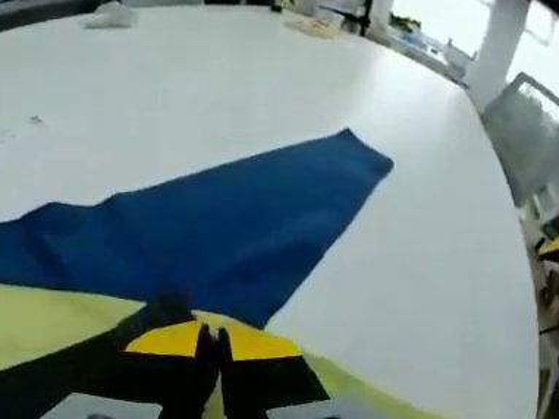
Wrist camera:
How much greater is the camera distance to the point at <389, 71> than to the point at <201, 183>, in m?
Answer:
0.664 m
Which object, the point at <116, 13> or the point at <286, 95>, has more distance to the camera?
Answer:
the point at <116, 13>
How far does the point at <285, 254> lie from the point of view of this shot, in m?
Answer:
0.226 m
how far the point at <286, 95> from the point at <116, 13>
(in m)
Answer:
0.519 m
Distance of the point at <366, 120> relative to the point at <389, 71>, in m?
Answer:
0.581 m
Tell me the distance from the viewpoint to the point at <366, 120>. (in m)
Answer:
0.482 m
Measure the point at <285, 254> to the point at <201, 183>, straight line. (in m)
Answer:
0.092 m
